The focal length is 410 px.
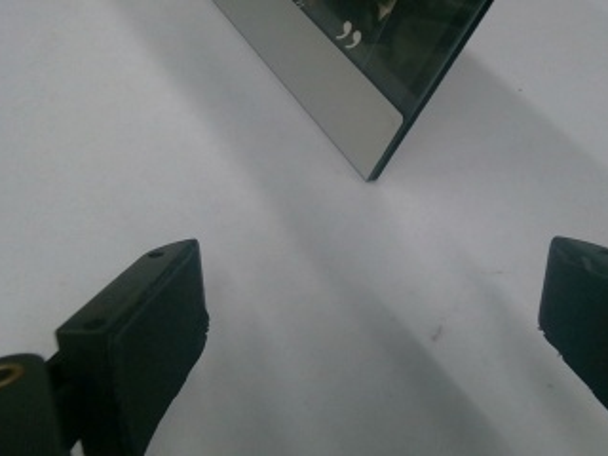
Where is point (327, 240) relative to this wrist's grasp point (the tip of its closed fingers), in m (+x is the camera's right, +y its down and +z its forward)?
(-0.010, -0.002, 0.022)

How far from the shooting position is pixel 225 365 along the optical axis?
4.31 inches

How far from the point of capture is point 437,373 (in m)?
0.116

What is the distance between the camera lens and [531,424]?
11.2 cm

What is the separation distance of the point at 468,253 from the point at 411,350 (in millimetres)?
43

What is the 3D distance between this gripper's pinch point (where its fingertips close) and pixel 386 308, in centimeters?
2.3

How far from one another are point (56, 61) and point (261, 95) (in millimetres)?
75

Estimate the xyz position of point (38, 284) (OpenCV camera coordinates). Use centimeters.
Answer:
(-7.0, 1.5, 11.4)

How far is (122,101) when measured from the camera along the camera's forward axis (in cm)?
15.2

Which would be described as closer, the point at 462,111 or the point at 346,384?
the point at 346,384

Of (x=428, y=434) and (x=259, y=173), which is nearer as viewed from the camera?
(x=428, y=434)

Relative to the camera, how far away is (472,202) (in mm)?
152

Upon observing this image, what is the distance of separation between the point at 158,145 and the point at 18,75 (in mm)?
57

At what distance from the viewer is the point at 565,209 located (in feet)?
0.517

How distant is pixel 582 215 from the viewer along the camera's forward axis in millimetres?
157

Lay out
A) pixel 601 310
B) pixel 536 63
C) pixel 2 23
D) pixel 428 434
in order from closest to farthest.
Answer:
pixel 601 310 → pixel 428 434 → pixel 2 23 → pixel 536 63

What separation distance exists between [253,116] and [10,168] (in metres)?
0.078

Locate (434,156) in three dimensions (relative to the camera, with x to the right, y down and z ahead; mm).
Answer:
(52, -28, 161)

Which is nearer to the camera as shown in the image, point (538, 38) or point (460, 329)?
point (460, 329)

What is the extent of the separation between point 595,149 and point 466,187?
0.259ft

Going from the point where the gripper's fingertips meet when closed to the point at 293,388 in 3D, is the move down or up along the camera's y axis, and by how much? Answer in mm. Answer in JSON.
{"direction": "down", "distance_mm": 36}

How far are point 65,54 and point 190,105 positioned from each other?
0.051 metres

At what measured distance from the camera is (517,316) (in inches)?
5.10

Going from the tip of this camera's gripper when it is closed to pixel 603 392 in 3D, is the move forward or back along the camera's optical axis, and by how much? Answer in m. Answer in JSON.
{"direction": "back", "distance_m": 0.040}

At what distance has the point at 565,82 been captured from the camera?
20.3cm

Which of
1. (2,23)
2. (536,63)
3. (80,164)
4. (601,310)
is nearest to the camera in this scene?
(601,310)

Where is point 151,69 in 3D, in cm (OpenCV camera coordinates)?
(-5.8, -6.1, 16.3)
